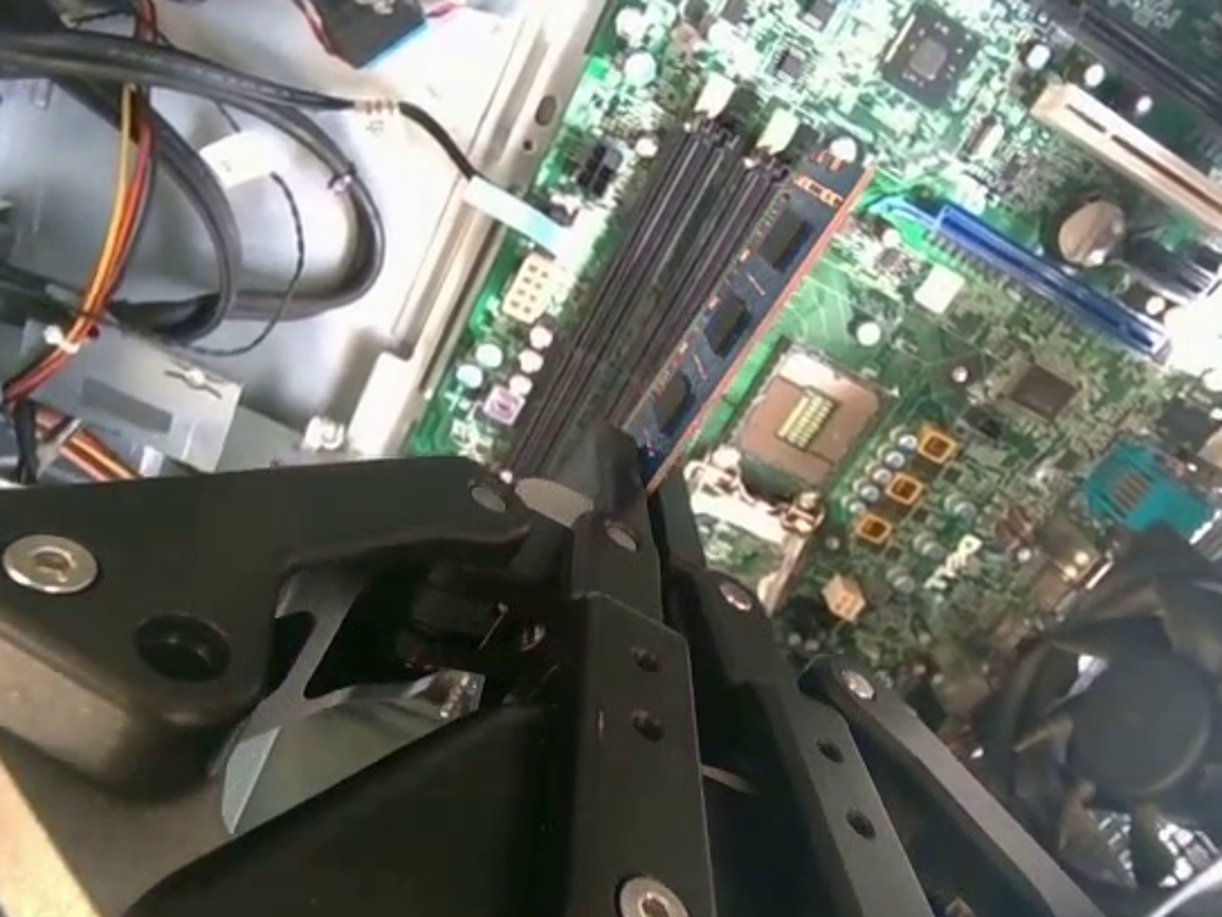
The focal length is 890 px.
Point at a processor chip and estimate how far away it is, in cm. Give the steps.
Pixel: (931, 55)
Opposite edges: (897, 36), (962, 76)
Size in pixels = sqrt((962 - 897)^2 + (76 - 36)^2) = 76 px
Physical size ≈ 2.3 cm
Distance from the camera = focal length * physical size / size in pixels = 890 * 2.3 / 76 = 26.9 cm
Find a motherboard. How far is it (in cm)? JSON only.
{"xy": [924, 261], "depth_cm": 28.3}
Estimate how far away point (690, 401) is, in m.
0.144
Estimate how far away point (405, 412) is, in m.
0.316
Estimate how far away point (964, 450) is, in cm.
31.5
